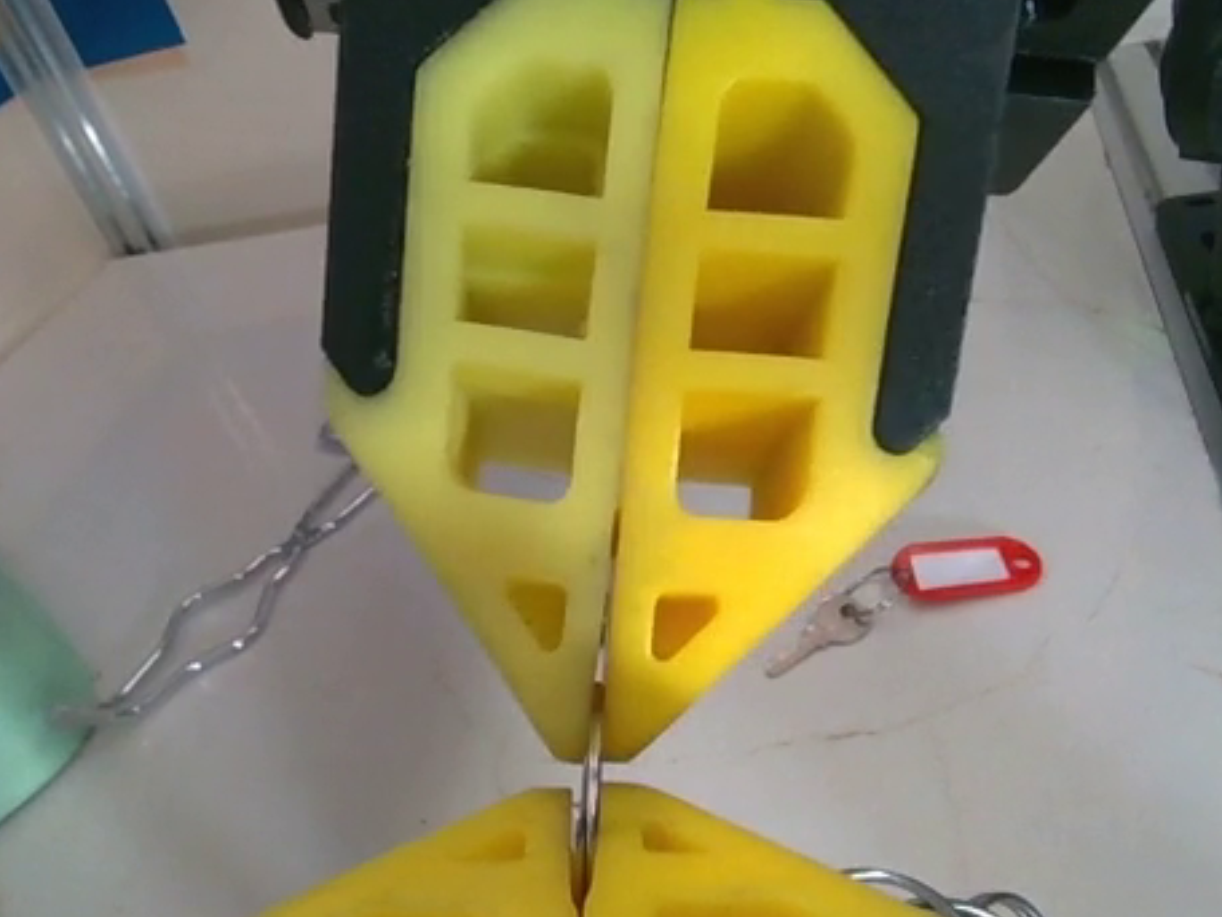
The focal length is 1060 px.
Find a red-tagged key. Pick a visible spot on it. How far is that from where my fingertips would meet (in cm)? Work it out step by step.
Where the fingertips would meet: at (584, 846), depth ~ 9.4 cm
Red-tagged key: at (984, 564), depth ~ 34.6 cm
Ahead = object depth - fingertip depth = 34.6 - 9.4 = 25.2 cm
Right of the fingertips ~ 13.6 cm
Down from the fingertips ~ 0.1 cm
Straight-line distance = sqrt(ahead**2 + right**2 + down**2) = sqrt(25.2**2 + 13.6**2 + 0.1**2) = 28.6 cm
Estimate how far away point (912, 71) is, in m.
0.078
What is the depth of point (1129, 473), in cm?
36.5
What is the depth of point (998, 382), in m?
0.422
